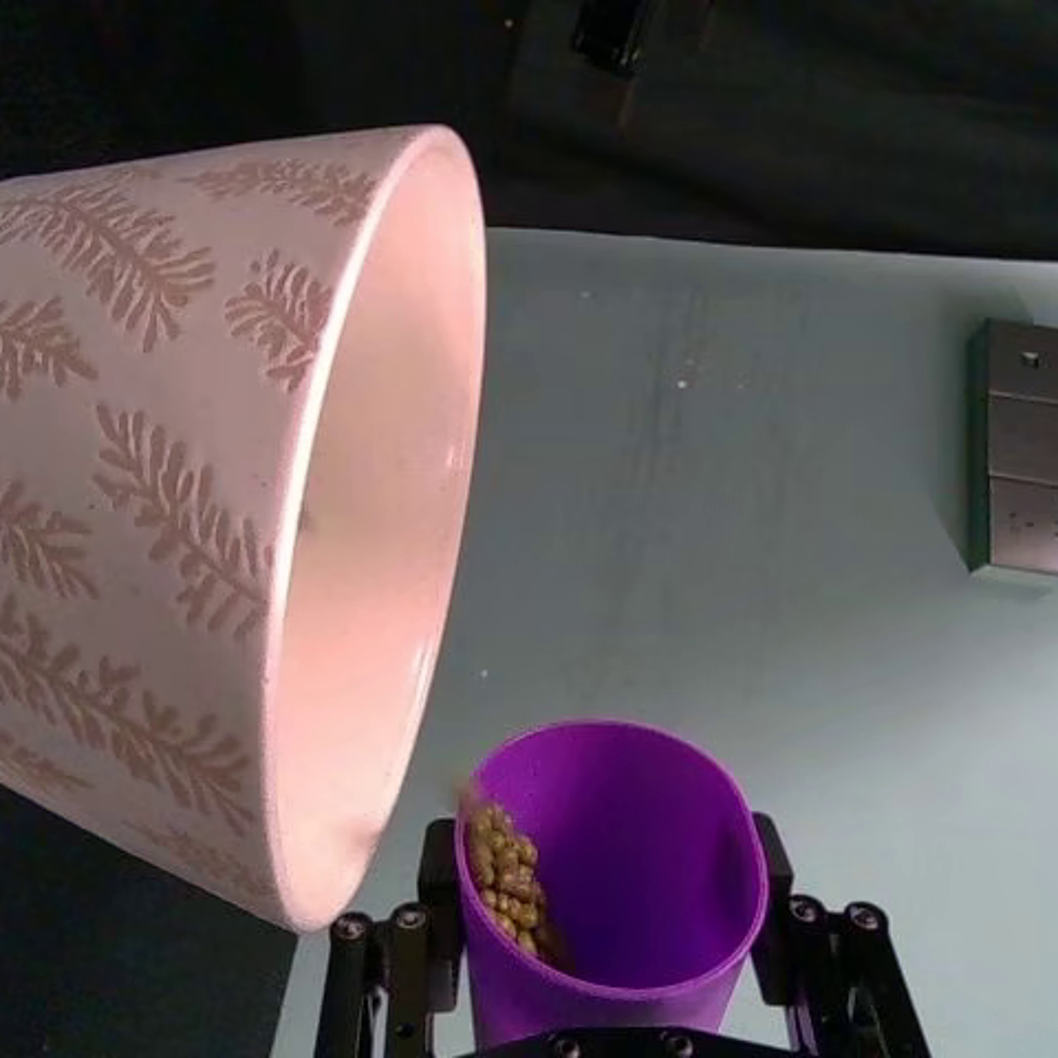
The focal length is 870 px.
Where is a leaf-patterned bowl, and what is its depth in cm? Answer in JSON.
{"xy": [155, 402], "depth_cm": 9.1}
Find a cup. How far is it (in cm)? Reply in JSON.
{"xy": [640, 825], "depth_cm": 15.9}
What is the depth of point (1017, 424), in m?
0.837
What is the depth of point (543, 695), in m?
0.770
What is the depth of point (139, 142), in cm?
18.2
